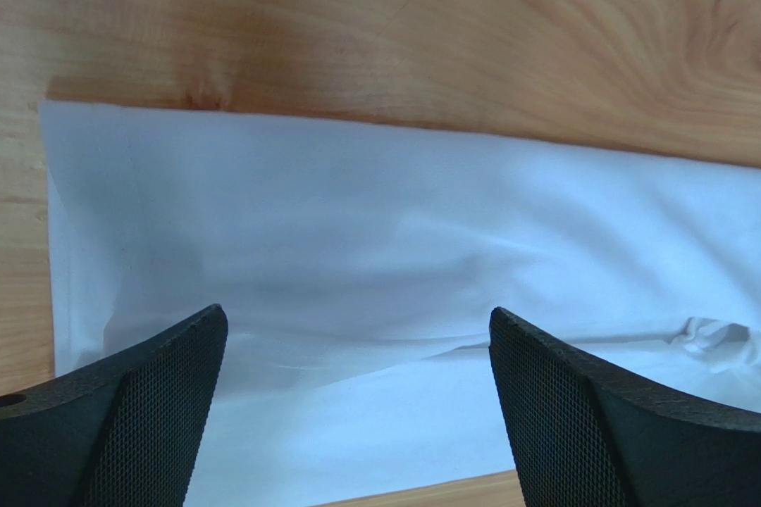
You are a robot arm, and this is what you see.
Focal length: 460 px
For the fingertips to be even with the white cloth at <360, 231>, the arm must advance 42 mm.
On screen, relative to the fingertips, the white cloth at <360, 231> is higher.
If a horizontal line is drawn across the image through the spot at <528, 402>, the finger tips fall above it.
